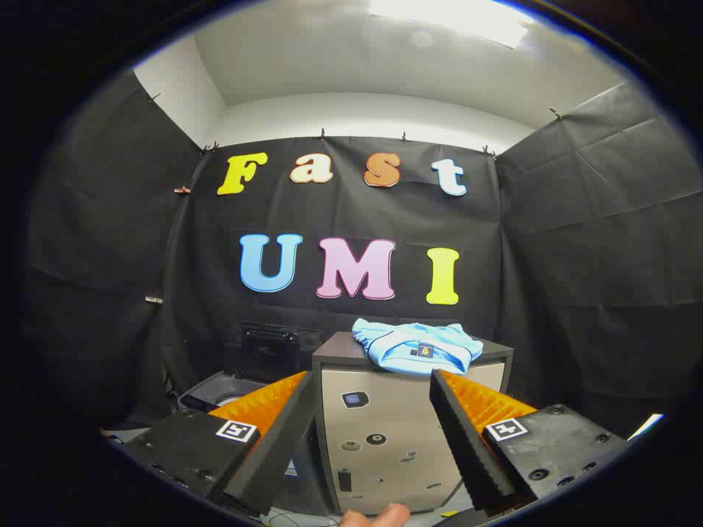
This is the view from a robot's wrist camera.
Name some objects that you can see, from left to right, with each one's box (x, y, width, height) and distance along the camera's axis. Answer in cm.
1. blue letter U: [239, 233, 64, 60], 105.0 cm
2. pink letter M: [316, 238, 79, 62], 109.4 cm
3. light blue shirt: [352, 318, 131, 58], 38.0 cm
4. brown letter S: [364, 153, 37, 34], 117.3 cm

